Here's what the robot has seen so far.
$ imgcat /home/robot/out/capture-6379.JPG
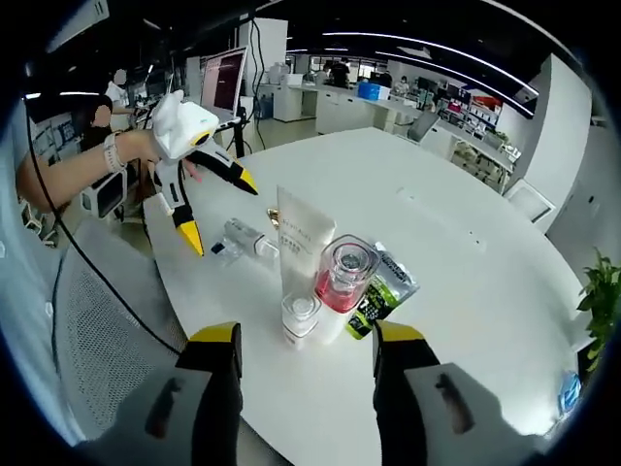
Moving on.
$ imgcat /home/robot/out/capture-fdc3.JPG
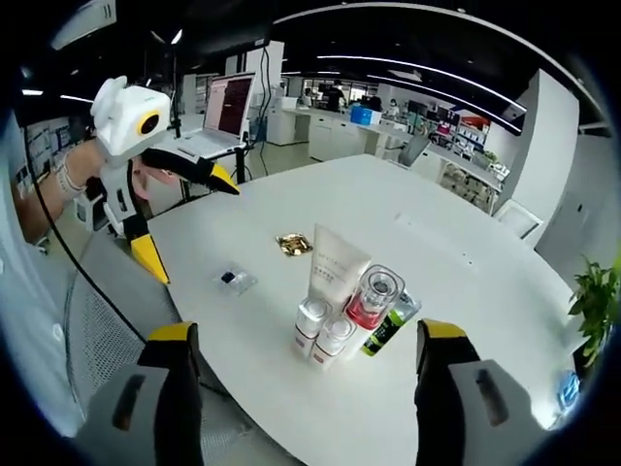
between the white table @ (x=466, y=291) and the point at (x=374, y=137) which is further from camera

point at (x=374, y=137)

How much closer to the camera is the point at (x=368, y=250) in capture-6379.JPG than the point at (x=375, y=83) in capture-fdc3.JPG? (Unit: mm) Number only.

4332

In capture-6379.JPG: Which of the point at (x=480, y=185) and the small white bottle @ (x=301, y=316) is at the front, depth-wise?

small white bottle @ (x=301, y=316)

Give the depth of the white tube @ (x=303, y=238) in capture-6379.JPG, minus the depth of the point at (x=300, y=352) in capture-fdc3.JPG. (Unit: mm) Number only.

-92

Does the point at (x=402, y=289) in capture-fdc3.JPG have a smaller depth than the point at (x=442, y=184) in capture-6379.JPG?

yes

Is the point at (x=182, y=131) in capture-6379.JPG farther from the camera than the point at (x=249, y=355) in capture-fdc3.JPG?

no

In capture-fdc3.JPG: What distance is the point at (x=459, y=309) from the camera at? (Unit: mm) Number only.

323

